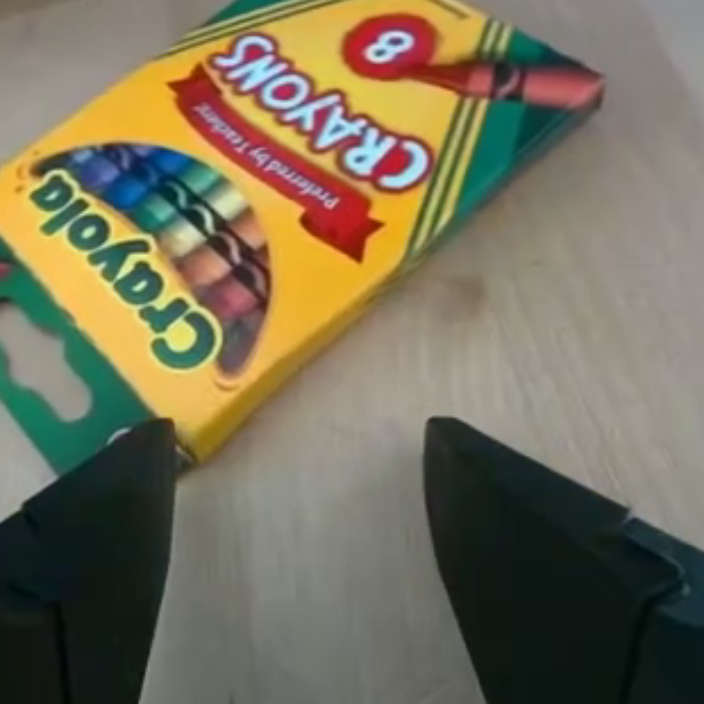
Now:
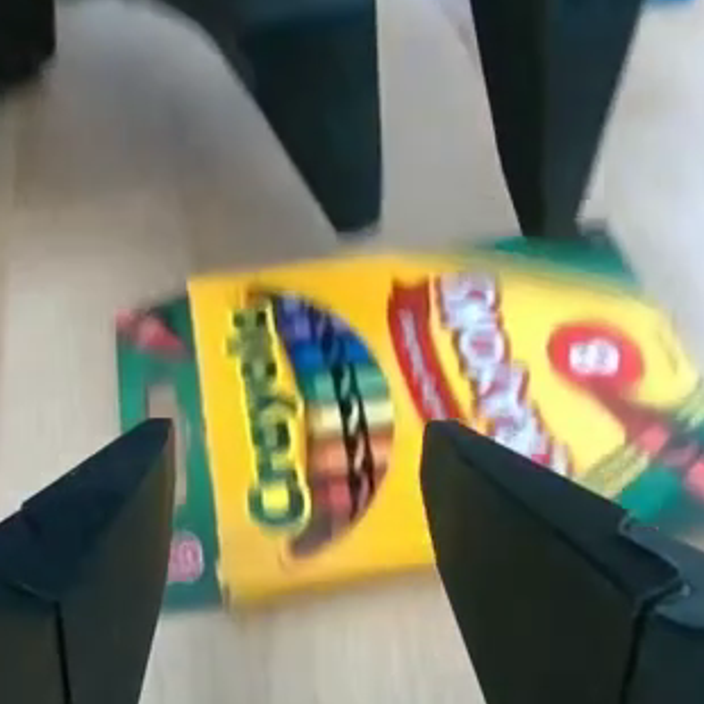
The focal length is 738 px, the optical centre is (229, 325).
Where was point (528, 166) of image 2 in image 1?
moved
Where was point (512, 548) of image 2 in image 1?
on the gripper
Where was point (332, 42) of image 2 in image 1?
out of view
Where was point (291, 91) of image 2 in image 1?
out of view
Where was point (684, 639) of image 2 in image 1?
on the gripper
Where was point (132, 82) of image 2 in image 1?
out of view
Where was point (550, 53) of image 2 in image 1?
out of view
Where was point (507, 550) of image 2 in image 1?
on the gripper
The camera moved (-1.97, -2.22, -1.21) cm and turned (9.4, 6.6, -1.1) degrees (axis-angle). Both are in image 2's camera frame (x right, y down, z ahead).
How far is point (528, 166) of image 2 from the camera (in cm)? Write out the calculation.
Same point in image 1: it moved, so can't triangulate
Depth ≈ 12.6 cm
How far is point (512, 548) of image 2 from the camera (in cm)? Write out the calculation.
Same point in image 1: it moves with the camera, so can't triangulate
Depth ≈ 7.9 cm
